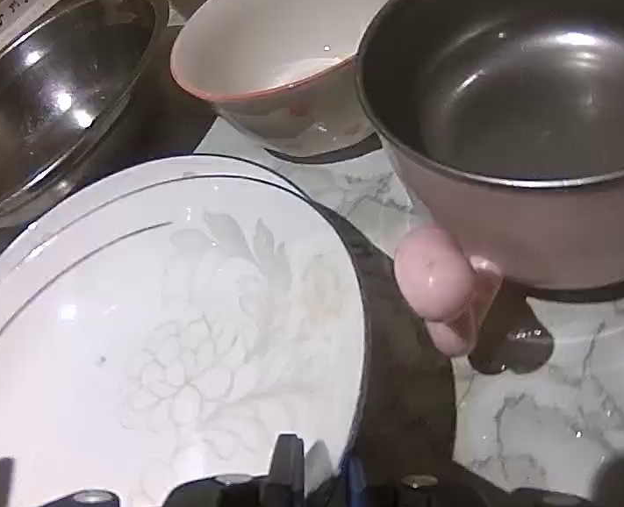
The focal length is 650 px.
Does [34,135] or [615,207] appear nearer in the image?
[615,207]

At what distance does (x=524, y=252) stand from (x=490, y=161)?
50 millimetres

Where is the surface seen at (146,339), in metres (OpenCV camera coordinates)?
(-0.055, 0.028, 0.212)

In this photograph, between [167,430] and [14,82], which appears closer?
[167,430]

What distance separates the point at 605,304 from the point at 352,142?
5.03 inches

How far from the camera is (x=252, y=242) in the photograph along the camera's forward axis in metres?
0.202

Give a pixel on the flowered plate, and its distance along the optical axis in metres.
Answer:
[163,333], 0.210 metres

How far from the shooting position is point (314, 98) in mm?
243

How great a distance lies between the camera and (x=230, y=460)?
0.568 feet

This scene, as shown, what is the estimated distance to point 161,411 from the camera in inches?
7.68

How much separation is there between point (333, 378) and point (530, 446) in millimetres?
74

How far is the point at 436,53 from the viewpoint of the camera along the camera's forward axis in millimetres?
228

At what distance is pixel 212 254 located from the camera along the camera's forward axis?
0.211 m

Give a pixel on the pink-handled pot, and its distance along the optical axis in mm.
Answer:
(558,96), 222 mm

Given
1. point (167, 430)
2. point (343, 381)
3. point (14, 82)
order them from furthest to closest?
1. point (14, 82)
2. point (167, 430)
3. point (343, 381)

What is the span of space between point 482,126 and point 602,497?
0.132 m

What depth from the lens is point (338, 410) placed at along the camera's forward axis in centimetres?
15.0

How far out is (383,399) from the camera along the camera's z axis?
0.215m

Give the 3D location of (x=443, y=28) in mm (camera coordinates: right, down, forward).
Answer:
(48, -83, 227)
